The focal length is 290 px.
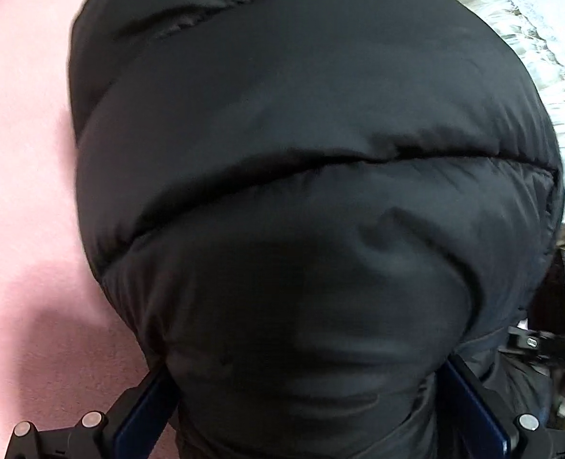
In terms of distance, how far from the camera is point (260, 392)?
0.213 ft

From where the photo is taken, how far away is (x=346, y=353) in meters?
0.06

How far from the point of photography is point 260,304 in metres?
0.06

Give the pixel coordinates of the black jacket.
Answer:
(310, 199)

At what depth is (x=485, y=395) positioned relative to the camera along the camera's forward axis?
0.214 ft

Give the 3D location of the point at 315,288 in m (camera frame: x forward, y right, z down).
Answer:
(0.059, 0.007, 0.012)

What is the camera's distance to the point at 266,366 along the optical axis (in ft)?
0.21

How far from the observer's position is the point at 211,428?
0.07 m

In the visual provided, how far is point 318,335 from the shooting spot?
59 mm

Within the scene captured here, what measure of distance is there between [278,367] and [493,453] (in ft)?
0.21

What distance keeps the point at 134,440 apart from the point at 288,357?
0.183ft

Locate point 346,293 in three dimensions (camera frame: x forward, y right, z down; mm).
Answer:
(59, 13, 13)

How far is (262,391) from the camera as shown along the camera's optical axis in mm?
65

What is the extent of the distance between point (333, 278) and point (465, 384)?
6.6 cm
